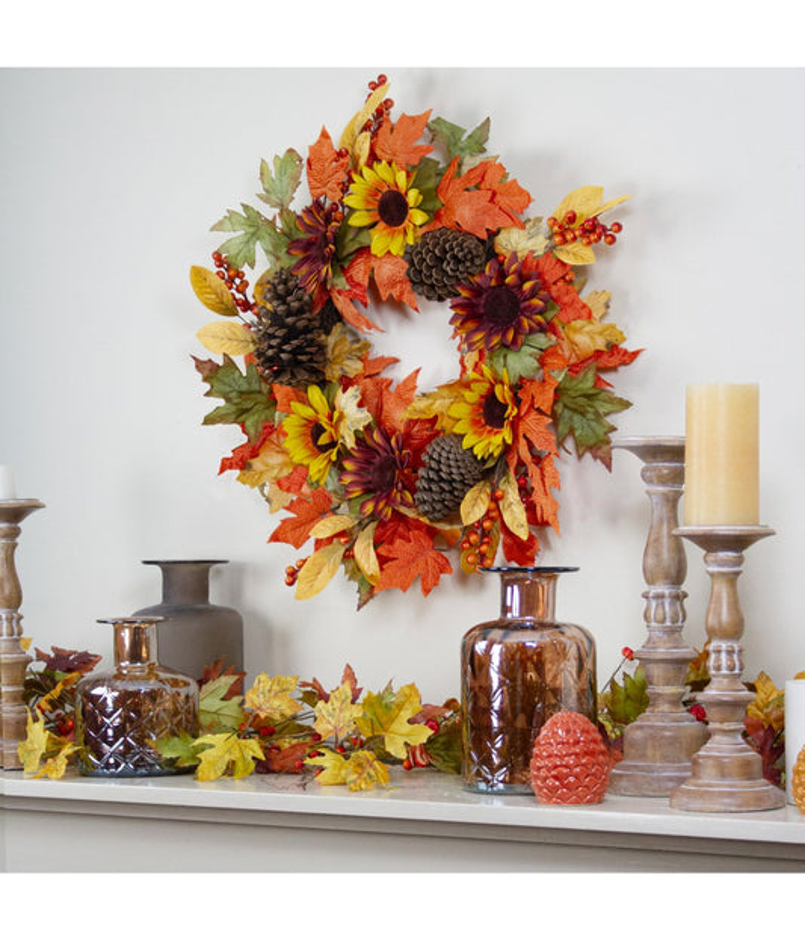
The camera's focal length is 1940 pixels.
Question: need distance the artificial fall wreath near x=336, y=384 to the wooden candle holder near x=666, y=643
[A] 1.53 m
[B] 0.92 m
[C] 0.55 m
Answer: [C] 0.55 m

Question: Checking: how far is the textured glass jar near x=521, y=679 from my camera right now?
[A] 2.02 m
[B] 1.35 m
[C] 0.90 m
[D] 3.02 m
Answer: [A] 2.02 m

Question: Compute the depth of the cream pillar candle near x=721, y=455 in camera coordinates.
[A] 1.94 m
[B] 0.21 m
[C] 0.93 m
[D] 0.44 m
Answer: [A] 1.94 m

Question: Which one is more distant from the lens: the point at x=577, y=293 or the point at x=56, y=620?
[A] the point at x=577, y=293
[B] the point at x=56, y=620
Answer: [B] the point at x=56, y=620

